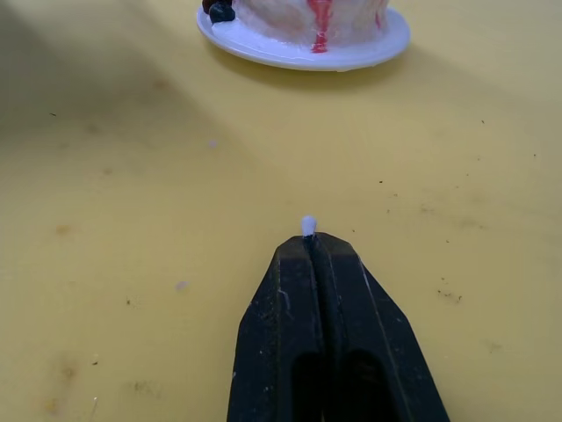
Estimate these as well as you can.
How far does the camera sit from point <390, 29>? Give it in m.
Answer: 0.191 metres
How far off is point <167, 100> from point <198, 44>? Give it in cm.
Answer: 6.0 centimetres
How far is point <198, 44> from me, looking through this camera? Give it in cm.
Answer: 19.6 centimetres
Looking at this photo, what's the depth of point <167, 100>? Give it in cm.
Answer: 15.7 centimetres
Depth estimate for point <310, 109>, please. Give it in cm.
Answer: 15.9 centimetres
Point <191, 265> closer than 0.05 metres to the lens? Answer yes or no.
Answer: no
